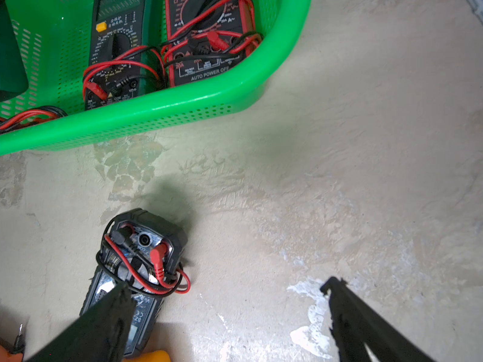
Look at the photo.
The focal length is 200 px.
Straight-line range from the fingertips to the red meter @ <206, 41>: 8 inches.
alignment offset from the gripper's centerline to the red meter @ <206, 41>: 1 inch to the left, 4 inches up.
